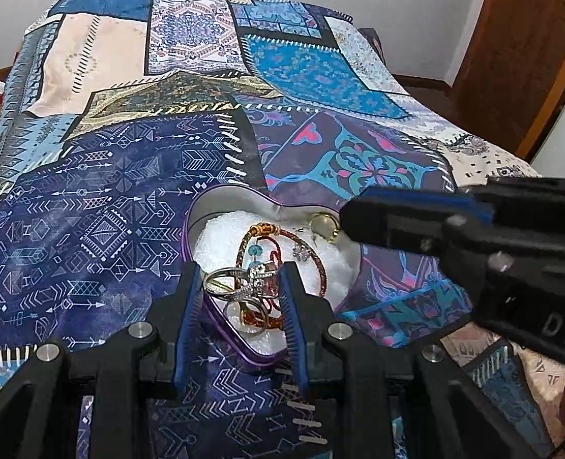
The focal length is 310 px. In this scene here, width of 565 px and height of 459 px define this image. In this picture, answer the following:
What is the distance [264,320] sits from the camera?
0.149m

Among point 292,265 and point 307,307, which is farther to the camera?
point 292,265

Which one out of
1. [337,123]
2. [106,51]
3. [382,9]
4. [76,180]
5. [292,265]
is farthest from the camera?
[382,9]

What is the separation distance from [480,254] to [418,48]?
2.104 metres

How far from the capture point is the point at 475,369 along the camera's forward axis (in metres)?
0.175

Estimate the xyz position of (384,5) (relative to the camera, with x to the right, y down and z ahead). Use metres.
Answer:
(0.608, -1.183, 1.320)

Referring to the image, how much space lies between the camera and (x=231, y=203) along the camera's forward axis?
0.593 feet

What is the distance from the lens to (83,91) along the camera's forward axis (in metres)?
0.334

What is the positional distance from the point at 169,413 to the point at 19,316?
4.21 inches

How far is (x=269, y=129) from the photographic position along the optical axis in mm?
241

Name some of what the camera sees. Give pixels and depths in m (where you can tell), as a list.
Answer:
- patchwork bedspread [119,191]: 0.185 m
- red-brown cord bracelet [267,245]

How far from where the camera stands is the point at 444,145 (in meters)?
0.359

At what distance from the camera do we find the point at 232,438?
12.4cm

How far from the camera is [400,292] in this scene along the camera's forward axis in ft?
0.699

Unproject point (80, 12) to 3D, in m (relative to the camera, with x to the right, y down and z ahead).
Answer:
(-0.361, -0.391, 0.375)

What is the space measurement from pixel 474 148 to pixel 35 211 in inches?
18.61

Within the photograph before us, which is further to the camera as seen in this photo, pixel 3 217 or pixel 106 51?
pixel 106 51

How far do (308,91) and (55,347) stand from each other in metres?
0.461
